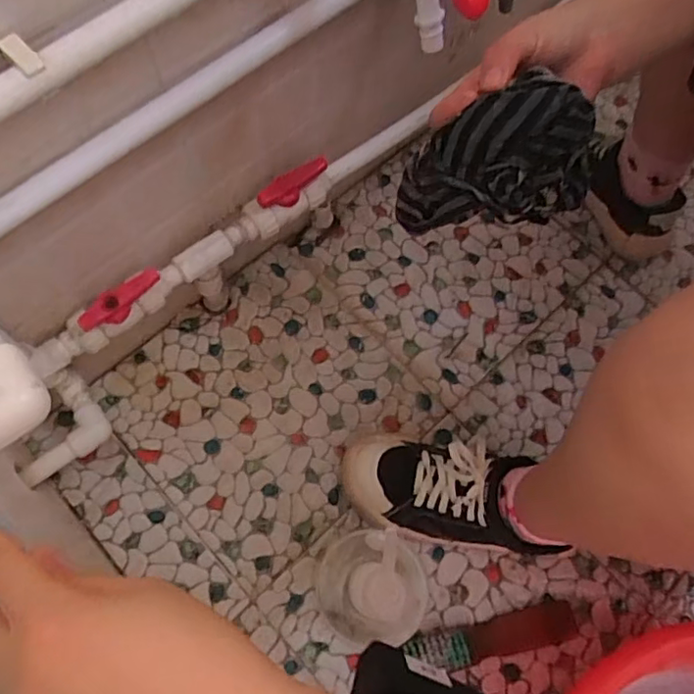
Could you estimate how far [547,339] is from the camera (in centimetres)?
74.6

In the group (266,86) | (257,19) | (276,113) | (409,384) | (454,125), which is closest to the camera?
(454,125)

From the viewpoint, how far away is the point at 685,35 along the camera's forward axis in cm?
36.9

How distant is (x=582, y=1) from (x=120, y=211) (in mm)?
383

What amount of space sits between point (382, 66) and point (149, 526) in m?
0.552

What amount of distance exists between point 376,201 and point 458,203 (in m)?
0.463

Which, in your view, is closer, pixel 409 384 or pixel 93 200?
pixel 93 200

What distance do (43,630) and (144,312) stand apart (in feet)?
1.317

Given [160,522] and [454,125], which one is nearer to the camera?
[454,125]

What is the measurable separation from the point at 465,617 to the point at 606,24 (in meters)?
0.550

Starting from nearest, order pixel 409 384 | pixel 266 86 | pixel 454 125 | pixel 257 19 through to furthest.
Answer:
pixel 454 125 → pixel 257 19 → pixel 266 86 → pixel 409 384

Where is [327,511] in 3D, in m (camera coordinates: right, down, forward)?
(-0.021, 0.181, 0.657)

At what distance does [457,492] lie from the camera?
1.944ft

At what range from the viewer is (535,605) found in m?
0.641

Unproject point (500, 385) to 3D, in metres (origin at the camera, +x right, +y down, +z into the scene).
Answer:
(0.186, 0.047, 0.722)

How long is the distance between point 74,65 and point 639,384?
357 millimetres

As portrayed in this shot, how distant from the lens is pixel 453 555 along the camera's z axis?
64.8cm

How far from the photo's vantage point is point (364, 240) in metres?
0.778

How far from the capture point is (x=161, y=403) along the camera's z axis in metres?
0.680

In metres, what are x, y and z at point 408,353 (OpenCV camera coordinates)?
(0.075, 0.008, 0.726)

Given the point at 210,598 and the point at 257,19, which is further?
the point at 210,598

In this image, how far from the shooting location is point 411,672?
11.06 inches

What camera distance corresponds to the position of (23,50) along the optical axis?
13.06 inches
